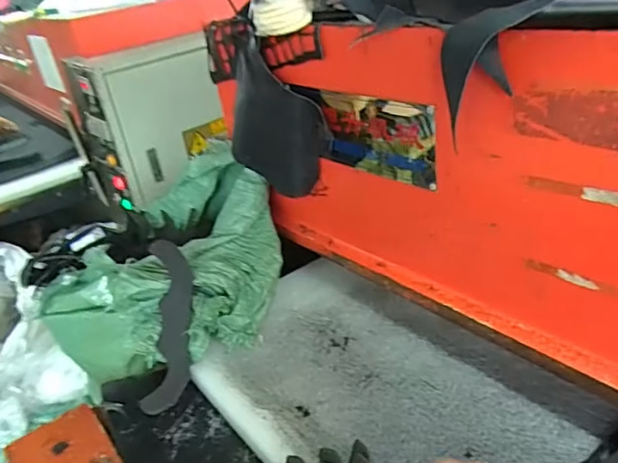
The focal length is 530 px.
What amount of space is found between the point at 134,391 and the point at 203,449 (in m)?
0.136

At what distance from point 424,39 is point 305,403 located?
44.7cm

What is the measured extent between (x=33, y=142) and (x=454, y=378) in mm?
1801

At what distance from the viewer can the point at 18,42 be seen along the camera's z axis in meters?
1.911

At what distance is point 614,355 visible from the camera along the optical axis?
1.754 feet

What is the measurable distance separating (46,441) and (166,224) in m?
0.436

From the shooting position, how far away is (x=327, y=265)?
923 millimetres

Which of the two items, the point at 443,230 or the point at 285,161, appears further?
the point at 285,161

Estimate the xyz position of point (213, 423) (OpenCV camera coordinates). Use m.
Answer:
(-0.127, 0.254, 0.709)

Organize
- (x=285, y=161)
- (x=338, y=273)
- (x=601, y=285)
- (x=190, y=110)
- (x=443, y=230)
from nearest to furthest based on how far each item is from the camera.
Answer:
(x=601, y=285)
(x=443, y=230)
(x=285, y=161)
(x=338, y=273)
(x=190, y=110)

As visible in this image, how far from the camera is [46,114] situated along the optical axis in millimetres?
2308

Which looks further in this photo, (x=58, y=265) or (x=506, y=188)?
(x=58, y=265)

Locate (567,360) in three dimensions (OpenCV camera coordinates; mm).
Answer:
(271, 135, 559)

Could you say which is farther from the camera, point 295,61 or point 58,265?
point 58,265

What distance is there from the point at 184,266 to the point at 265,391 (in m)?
0.206

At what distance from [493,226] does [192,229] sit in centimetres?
56.9

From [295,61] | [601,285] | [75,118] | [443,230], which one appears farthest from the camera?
[75,118]

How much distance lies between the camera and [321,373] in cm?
70.5

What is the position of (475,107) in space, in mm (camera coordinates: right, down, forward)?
(168, -125, 537)

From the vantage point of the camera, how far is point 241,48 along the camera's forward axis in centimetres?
79.5

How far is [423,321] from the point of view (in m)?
0.769

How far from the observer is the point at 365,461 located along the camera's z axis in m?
0.519

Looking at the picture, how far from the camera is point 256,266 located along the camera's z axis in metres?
0.796
